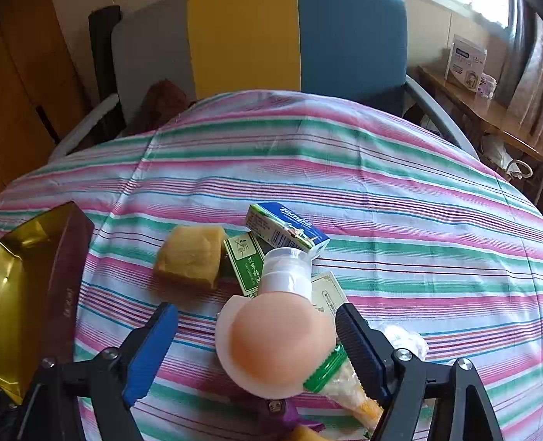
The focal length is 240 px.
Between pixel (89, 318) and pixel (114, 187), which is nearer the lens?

pixel (89, 318)

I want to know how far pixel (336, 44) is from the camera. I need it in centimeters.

59.9 cm

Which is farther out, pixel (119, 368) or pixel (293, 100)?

pixel (293, 100)

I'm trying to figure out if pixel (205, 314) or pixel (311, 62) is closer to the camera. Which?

pixel (205, 314)

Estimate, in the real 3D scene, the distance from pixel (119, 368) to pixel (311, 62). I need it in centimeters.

85.1 cm

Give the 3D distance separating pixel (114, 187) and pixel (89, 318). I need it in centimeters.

22.1 cm

